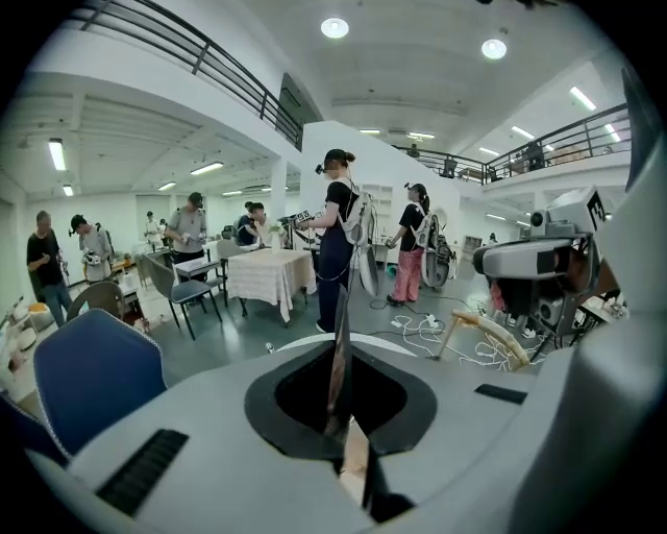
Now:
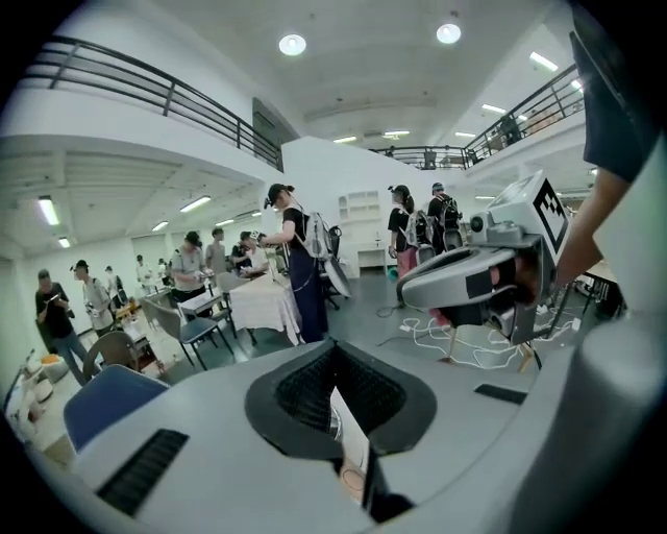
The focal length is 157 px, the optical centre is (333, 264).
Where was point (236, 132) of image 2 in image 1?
[261, 103]
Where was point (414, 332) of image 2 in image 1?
[404, 329]
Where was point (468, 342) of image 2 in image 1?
[456, 349]
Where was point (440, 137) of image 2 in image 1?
[464, 148]
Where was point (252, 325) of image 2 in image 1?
[246, 296]
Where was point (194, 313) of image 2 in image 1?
[188, 275]
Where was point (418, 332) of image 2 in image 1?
[408, 330]
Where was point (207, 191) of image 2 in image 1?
[221, 157]
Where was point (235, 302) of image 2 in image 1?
[232, 271]
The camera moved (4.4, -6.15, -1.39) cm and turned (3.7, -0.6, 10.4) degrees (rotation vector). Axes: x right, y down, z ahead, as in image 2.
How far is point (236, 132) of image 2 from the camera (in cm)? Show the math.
Same point in image 1: (261, 103)
Lens distortion: too large to triangulate
Depth: about 248.0 cm
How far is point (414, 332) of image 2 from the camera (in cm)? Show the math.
Same point in image 1: (404, 329)
Lens distortion: too large to triangulate
Depth: about 149.8 cm
